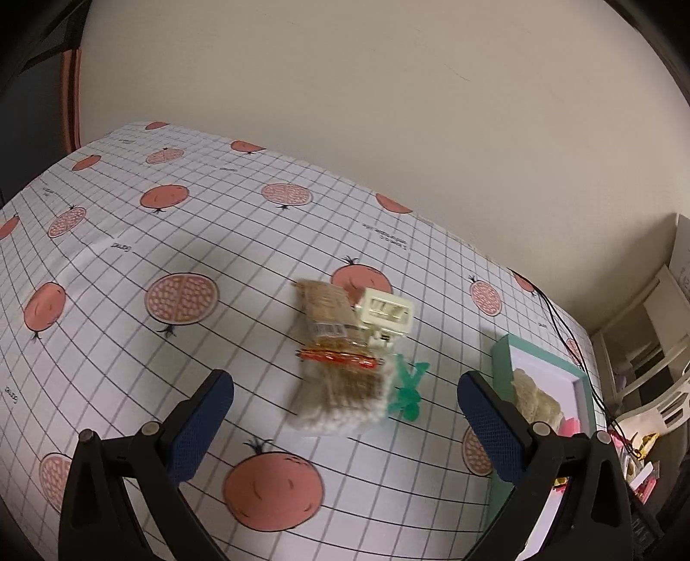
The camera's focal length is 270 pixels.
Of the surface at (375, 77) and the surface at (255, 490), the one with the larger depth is the surface at (375, 77).
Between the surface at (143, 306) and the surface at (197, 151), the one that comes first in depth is the surface at (143, 306).
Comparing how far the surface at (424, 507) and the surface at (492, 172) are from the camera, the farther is the surface at (492, 172).
